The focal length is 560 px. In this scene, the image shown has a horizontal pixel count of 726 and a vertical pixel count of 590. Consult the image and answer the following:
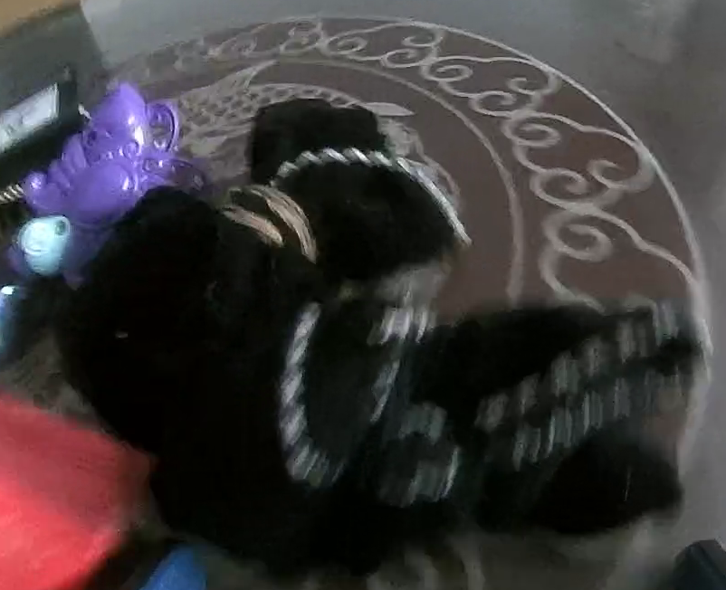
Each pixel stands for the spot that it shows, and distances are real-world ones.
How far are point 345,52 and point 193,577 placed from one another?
0.700ft

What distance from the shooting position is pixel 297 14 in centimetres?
27.1

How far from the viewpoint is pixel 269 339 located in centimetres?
9.8

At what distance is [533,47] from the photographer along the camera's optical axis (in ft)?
0.719

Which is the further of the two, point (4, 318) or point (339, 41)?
point (339, 41)

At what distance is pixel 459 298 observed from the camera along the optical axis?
0.140 m

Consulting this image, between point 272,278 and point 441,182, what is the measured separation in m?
0.079

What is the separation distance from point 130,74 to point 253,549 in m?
0.259

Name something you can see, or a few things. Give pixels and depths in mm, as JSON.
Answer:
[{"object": "black knitted garment", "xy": [335, 351], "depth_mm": 95}]

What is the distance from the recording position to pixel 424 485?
0.089 metres

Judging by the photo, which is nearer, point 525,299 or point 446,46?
point 525,299

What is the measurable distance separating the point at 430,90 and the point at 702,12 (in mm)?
189

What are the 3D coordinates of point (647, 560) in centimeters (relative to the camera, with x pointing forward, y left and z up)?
(9.3, -5.8, -5.3)

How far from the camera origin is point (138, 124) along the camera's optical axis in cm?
15.7

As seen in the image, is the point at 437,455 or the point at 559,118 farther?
the point at 559,118

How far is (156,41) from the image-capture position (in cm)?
28.7

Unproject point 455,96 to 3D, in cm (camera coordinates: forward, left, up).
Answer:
(19.9, -3.3, 7.5)

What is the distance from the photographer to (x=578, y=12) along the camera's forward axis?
24.2 centimetres
